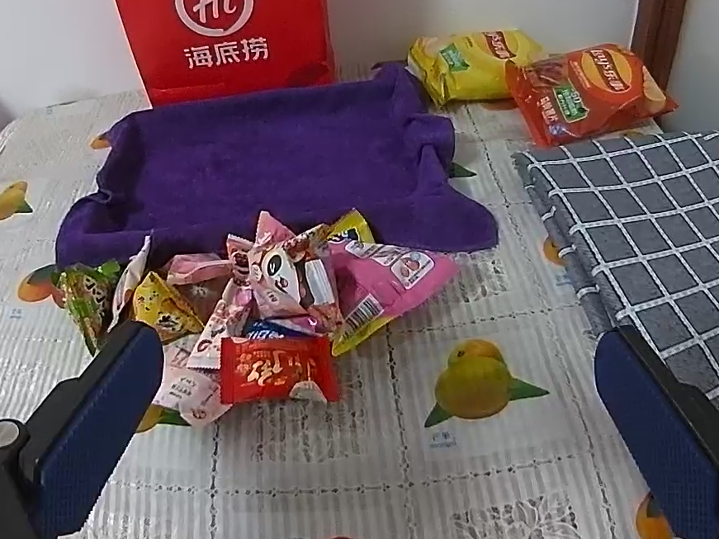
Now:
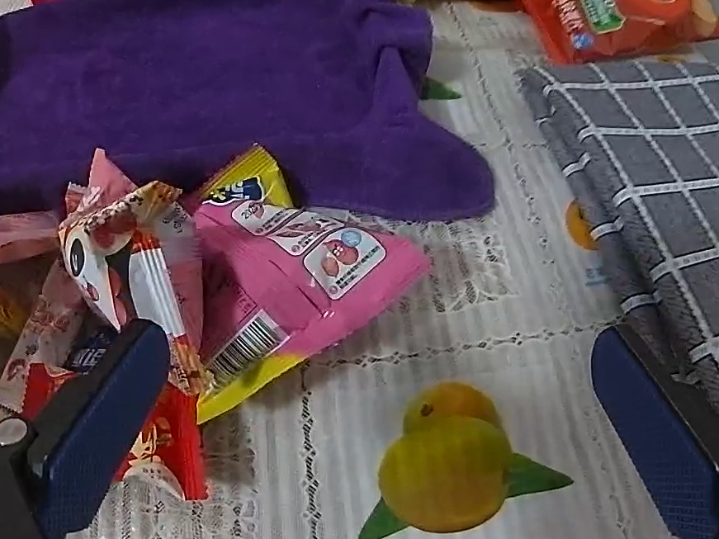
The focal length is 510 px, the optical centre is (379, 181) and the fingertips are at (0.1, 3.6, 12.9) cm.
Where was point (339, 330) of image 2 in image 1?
[411, 304]
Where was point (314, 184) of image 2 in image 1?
[386, 231]
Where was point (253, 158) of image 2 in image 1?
[351, 217]
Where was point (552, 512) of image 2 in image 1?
[537, 409]
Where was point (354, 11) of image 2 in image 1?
[401, 119]
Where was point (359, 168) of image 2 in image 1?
[412, 221]
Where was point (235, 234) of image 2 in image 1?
[350, 257]
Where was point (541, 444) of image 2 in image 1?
[528, 372]
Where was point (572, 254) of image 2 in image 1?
[546, 267]
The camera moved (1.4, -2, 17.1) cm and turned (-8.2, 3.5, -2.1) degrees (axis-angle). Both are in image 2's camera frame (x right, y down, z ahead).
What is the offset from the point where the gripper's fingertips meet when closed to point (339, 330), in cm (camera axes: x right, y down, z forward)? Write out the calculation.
Match in image 1: (411, 304)
Lens distortion: small
With the camera's turn undone = (411, 304) rotated by (8.2, -3.5, 2.1) degrees = (376, 229)
Parallax in y = 229 - 330 = -101 px
Pixels from centre = 229 - 181 = 48 px
Depth = (focal length · move down - pixels from centre · move ahead) / parallax = (510 · (-2) - 48 · 17.1) / (-101) = (-1020 - 820.8) / (-101) = -1840.8 / (-101) = 18.2 cm
Right of the camera ≈ -1.5 cm
Down from the camera ≈ 5.5 cm
From the fingertips = (right, down, depth) - fingertips = (-1.5, 5.5, 18.2) - (0.1, 3.6, 12.9) = (-1.6, 1.9, 5.3) cm
Between the fingers? no
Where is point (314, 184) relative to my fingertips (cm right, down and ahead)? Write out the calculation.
Match in image 1: (386, 231)
Lens distortion: too large to triangulate
Estimated depth ≈ 25.2 cm
Right of the camera = (x - centre x) · depth / focal length = (314 - 379) · 25.2 / 510 = -3.2 cm
Down from the camera = (y - centre y) · depth / focal length = (184 - 181) · 25.2 / 510 = 0.1 cm
From the fingertips = (right, down, depth) - fingertips = (-3.2, 0.1, 25.2) - (0.1, 3.6, 12.9) = (-3.3, -3.5, 12.3) cm
Between the fingers? no
